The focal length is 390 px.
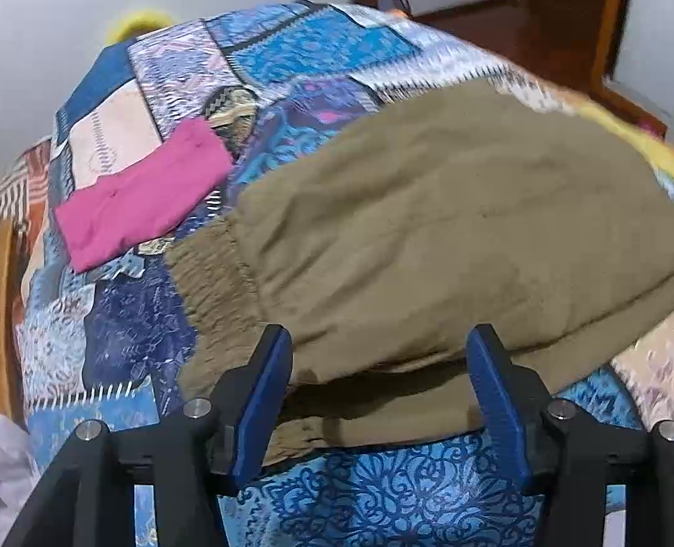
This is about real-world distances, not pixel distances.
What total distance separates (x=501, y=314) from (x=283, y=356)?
11.3cm

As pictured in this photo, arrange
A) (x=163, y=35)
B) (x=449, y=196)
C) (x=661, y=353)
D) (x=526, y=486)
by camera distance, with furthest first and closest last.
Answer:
(x=163, y=35) > (x=449, y=196) > (x=661, y=353) > (x=526, y=486)

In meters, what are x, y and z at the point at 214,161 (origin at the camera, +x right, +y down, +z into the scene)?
(-0.155, -0.135, 0.452)

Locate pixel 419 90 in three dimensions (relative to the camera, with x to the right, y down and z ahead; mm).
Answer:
(92, -211, 405)

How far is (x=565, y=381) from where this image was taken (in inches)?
6.24

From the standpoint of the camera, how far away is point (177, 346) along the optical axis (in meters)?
0.286

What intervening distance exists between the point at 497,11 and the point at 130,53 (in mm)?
2155

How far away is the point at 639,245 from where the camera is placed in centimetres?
20.1

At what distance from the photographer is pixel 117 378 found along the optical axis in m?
0.308

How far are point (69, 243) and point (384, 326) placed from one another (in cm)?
49.5

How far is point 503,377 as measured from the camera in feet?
0.280

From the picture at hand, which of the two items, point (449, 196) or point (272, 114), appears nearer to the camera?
point (449, 196)

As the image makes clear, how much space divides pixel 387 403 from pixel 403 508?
0.167 ft

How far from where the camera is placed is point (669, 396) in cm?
15.3

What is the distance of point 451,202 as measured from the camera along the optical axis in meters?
0.240

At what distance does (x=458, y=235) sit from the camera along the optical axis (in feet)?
0.720

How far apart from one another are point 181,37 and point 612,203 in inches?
30.60

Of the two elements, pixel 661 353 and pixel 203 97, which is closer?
pixel 661 353

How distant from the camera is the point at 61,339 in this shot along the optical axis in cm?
32.5

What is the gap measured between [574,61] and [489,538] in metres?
2.013

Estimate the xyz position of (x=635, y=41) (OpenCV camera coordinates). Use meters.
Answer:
(1.051, -0.812, 0.889)

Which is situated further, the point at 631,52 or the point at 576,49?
the point at 576,49

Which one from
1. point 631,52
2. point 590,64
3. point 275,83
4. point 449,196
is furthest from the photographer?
point 590,64
